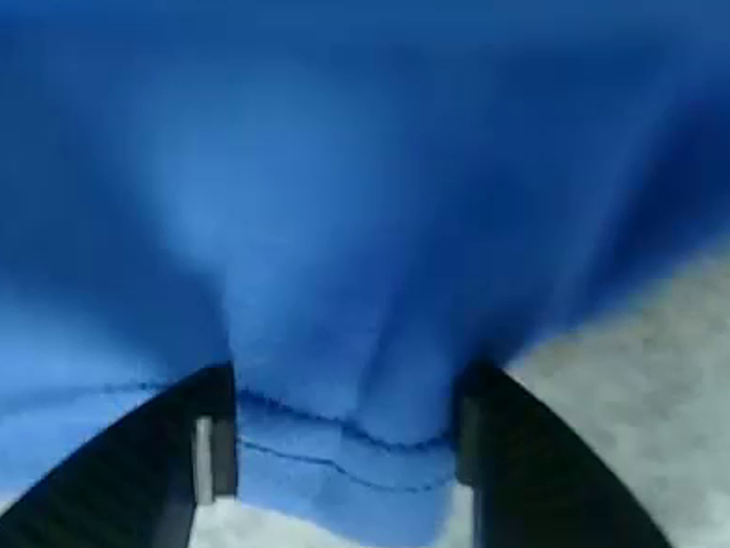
I want the one farther from the camera, the spot at (x=246, y=168) or the spot at (x=268, y=439). Tell me briefly.
Answer:
The spot at (x=268, y=439) sits farther back.
Using depth, how far is the spot at (x=610, y=130) from the spot at (x=599, y=52)? Tell me briefly.
Answer:
The distance is about 0.5 inches.
camera to the spot at (x=589, y=77) distance pls
Tell me briefly.
Answer:
Maybe 4.5 inches.
What's the depth of the spot at (x=10, y=88) in this frame? Tell me briefly.
Answer:
3.8 inches or so.
The spot at (x=610, y=130) is how far from the camera? Tell me briefly.
Answer:
Looks like 4.6 inches.
i need the depth for the spot at (x=599, y=52)
Tell me briefly.
Answer:
Roughly 4.4 inches.
How much distance separates the camera from the spot at (x=58, y=6)? Tell me briefly.
Answer:
Looks like 3.8 inches.
